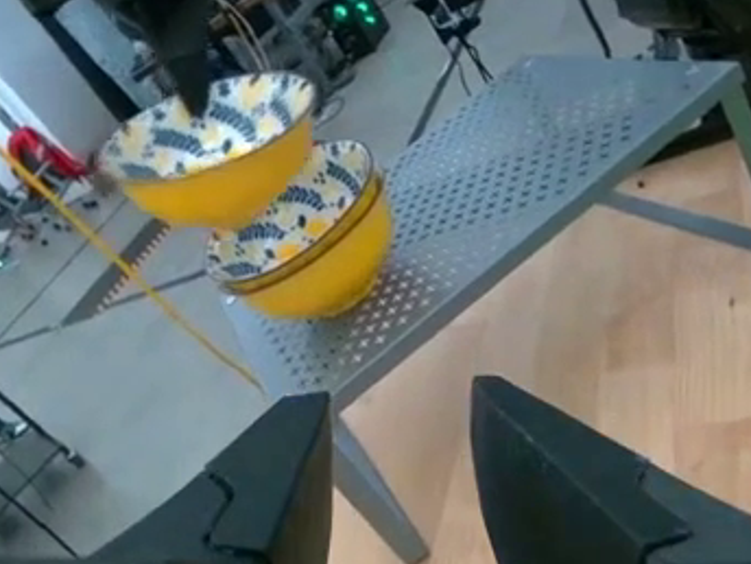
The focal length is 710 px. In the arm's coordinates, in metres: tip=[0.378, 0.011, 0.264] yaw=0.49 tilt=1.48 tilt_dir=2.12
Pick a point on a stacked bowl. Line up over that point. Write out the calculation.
Stacked bowl: pixel (304, 226)
Where the gripper would land: below the picture
Error right in the picture ~ -0.058 m
Error up in the picture ~ 0.260 m
Picture right, in the arm's axes = (cos(yaw), sin(yaw)) = (cos(0.49), sin(0.49)) = (0.882, 0.471)
Picture up, in the arm's axes = (-sin(yaw), cos(yaw)) = (-0.471, 0.882)
Move = error right * picture right + error up * picture up = -0.058 * (0.882, 0.471) + 0.260 * (-0.471, 0.882) = (-0.174, 0.202) m
New position = tip + move = (0.378, 0.011) + (-0.174, 0.202) = (0.204, 0.213) m
Length of the move = sqrt((-0.174)**2 + 0.202**2) = 0.267 m
Already lined up (within 0.02 m)? 0.267 >= 0.02, so no
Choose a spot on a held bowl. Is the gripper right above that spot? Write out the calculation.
Held bowl: pixel (206, 145)
Where the gripper would land: below the picture
Error right in the picture ~ -0.100 m
Error up in the picture ~ 0.335 m
Picture right, in the arm's axes = (cos(yaw), sin(yaw)) = (cos(0.49), sin(0.49)) = (0.882, 0.471)
Picture up, in the arm's axes = (-sin(yaw), cos(yaw)) = (-0.471, 0.882)
Move = error right * picture right + error up * picture up = -0.100 * (0.882, 0.471) + 0.335 * (-0.471, 0.882) = (-0.246, 0.248) m
New position = tip + move = (0.378, 0.011) + (-0.246, 0.248) = (0.132, 0.259) m
Length of the move = sqrt((-0.246)**2 + 0.248**2) = 0.349 m
Lined up (within 0.02 m)? 0.349 >= 0.02, so no
